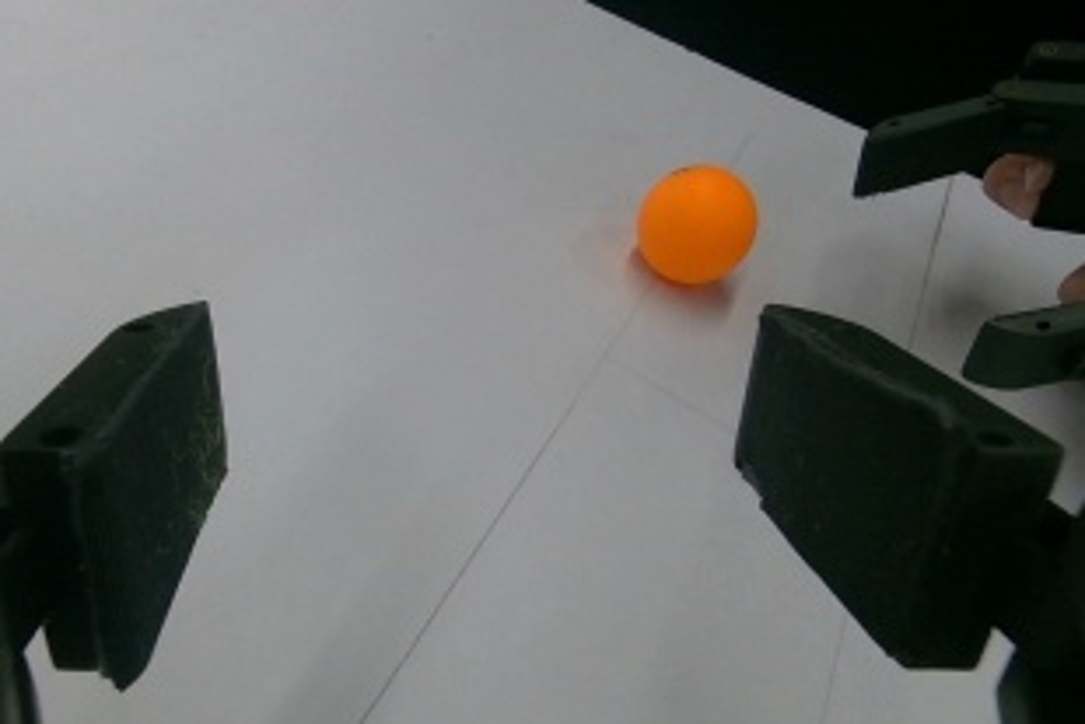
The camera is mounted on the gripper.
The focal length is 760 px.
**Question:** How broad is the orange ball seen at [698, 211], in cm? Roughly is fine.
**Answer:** 4

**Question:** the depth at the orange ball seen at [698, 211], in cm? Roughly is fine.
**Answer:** 25

